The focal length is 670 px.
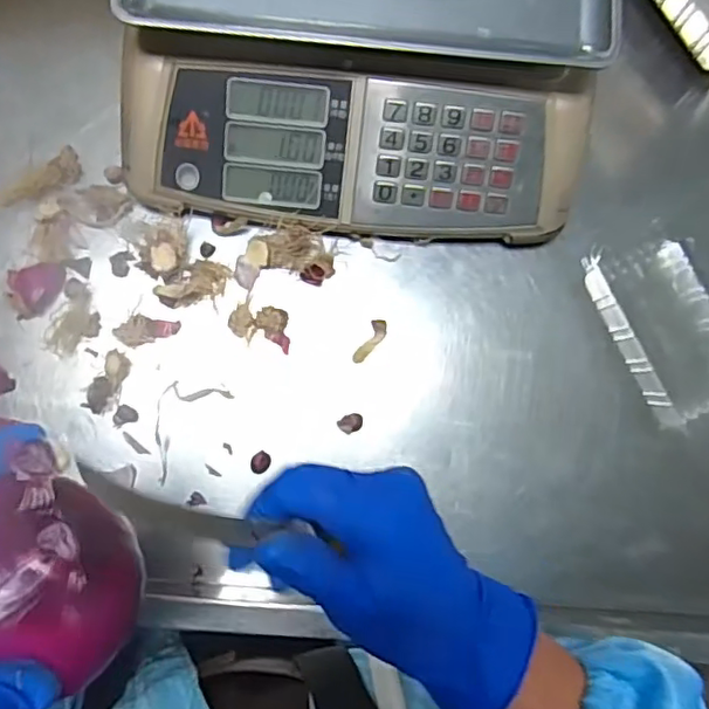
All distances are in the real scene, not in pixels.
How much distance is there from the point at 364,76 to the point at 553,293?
221mm

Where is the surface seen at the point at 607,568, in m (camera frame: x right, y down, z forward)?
(0.188, 0.158, 0.519)

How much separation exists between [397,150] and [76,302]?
0.879 feet

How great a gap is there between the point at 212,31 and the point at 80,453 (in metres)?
0.319

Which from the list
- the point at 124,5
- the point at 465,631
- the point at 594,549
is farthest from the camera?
the point at 594,549

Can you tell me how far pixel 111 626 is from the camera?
0.281 metres

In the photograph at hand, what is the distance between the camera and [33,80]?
0.522 m

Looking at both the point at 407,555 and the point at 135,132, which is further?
the point at 135,132

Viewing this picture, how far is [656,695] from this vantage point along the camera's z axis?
0.305 m

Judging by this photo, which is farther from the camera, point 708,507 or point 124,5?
point 708,507

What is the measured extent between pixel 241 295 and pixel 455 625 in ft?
0.971

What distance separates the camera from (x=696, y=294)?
1.778 ft

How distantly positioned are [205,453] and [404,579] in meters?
0.239

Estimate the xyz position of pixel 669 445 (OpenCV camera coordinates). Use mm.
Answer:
(241, 68, 531)

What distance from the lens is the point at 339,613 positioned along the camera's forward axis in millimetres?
294

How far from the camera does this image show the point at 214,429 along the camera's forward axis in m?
0.503

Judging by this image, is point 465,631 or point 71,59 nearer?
point 465,631

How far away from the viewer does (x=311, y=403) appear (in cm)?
51.0

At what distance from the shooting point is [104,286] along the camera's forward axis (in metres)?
0.504

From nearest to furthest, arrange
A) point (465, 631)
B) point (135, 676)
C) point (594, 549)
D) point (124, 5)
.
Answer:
1. point (465, 631)
2. point (124, 5)
3. point (135, 676)
4. point (594, 549)

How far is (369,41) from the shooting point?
452 mm

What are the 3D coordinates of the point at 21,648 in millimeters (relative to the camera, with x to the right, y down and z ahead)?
(-126, 110, 250)

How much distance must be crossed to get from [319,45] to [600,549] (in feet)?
1.386
